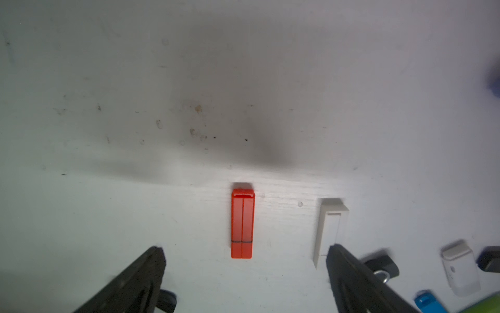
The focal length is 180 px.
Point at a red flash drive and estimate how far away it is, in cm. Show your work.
Location: (243, 196)
Edge pixels: (231, 223), (253, 224)
Size in the image = √((253 - 231)² + (224 - 223)²) = 22 px
True size ≈ 1.6 cm
Depth = focal length · true size / size in the image = 180 · 1.6 / 22 = 13.1 cm
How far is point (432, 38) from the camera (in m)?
0.098
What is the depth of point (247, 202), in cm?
12.5
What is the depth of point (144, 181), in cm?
12.4
